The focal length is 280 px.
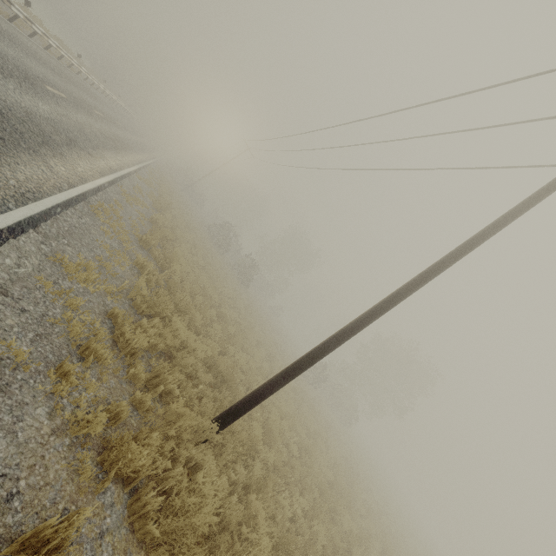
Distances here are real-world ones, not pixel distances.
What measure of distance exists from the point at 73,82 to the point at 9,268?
65.2 ft

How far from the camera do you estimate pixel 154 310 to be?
657 cm

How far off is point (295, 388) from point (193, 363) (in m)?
11.2

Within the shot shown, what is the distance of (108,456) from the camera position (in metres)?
3.29

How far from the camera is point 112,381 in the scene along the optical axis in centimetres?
431

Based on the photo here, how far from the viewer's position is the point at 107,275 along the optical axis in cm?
625

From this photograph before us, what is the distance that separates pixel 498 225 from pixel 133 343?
292 inches

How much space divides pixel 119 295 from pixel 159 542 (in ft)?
14.3

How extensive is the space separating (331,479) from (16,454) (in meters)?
11.6

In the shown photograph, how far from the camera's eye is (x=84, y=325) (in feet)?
14.6

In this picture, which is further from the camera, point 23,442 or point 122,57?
point 122,57

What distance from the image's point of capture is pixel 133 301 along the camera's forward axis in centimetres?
659

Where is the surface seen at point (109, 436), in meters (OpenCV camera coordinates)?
(-2.10, 1.98, 3.48)

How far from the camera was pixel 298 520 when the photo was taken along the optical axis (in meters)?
6.73

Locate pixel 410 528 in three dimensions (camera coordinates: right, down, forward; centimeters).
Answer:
(1165, 2205, 2445)

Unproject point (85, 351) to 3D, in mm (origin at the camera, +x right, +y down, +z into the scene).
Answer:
(-2820, 1076, 4074)

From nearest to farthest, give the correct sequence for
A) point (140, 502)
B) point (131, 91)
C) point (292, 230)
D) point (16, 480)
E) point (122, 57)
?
point (16, 480) < point (140, 502) < point (292, 230) < point (122, 57) < point (131, 91)

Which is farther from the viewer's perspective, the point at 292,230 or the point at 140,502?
the point at 292,230

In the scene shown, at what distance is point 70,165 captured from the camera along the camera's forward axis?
795cm

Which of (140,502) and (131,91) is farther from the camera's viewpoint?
(131,91)

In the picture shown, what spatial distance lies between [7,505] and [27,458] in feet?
1.33

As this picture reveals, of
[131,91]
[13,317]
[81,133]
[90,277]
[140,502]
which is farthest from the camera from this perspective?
[131,91]
